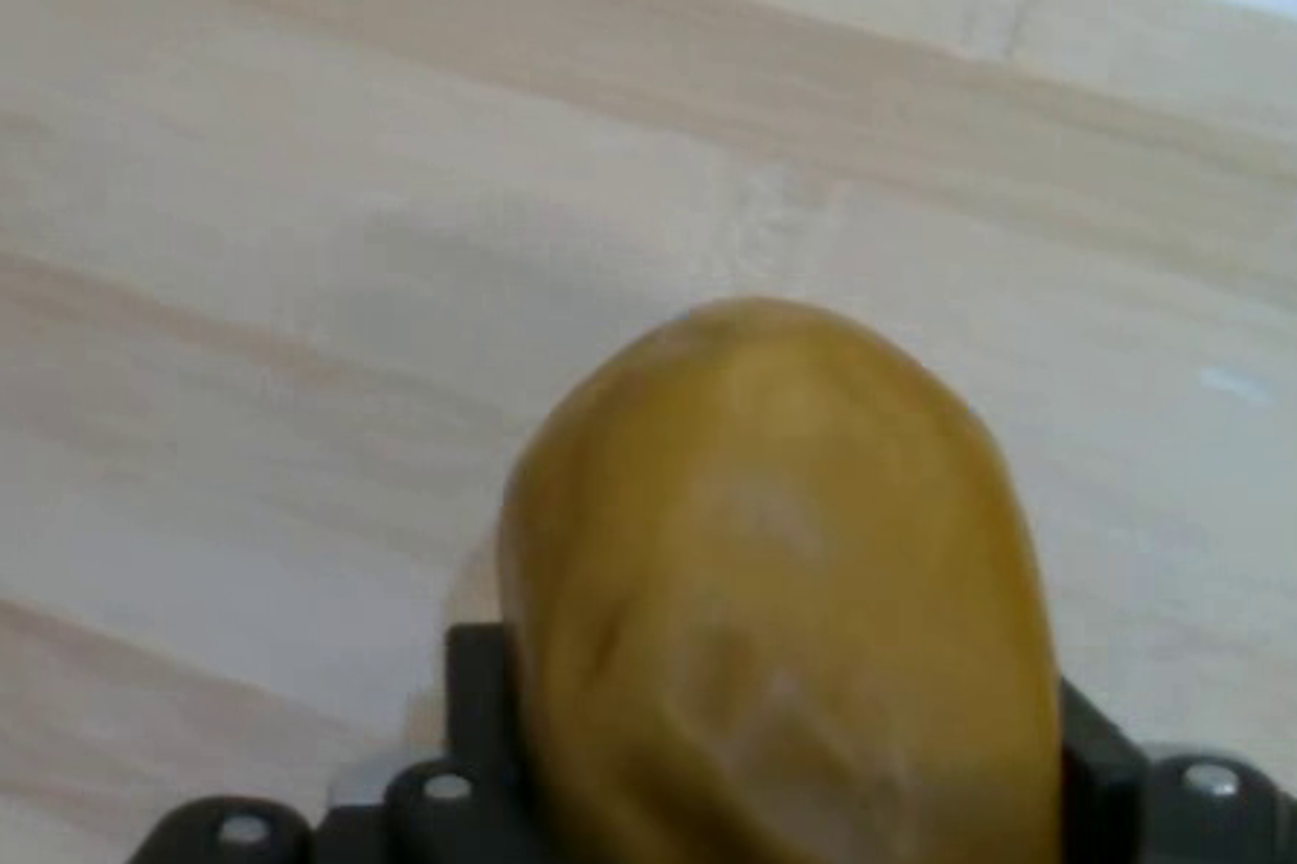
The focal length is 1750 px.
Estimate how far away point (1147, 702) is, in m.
0.228
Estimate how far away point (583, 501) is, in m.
0.159
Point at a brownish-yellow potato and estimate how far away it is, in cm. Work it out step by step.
Location: (775, 600)
Opposite edges: (517, 659), (1049, 632)
Apparent size = sqrt((1049 - 517)^2 + (659 - 632)^2) = 533 px
Physical size ≈ 4.7 cm
Distance = focal length * physical size / apparent size = 1750 * 4.7 / 533 = 15.4 cm
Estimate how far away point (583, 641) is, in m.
0.151
